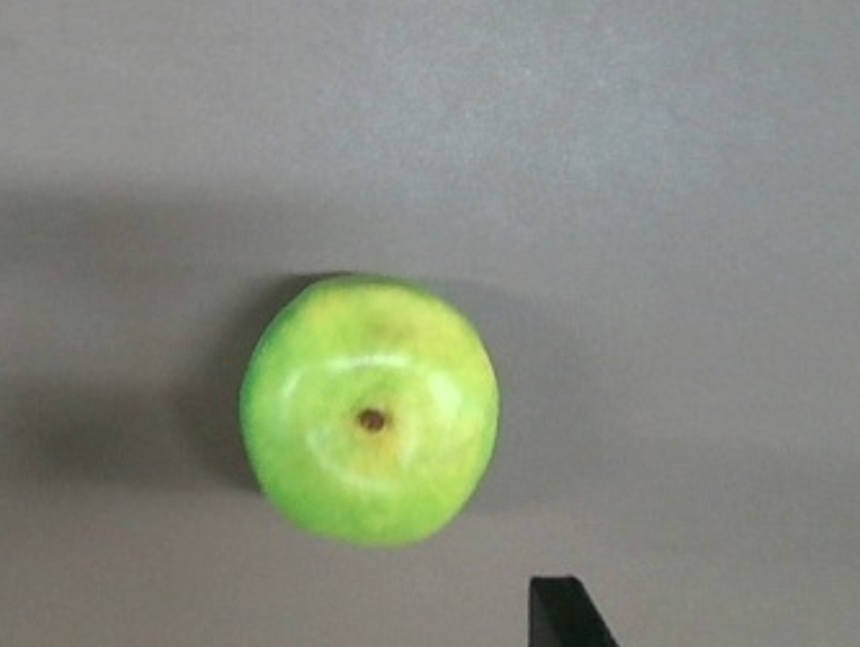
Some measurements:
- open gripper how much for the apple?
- About 73 millimeters, judging by the image.
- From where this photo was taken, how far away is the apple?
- I'd estimate 280 millimeters.
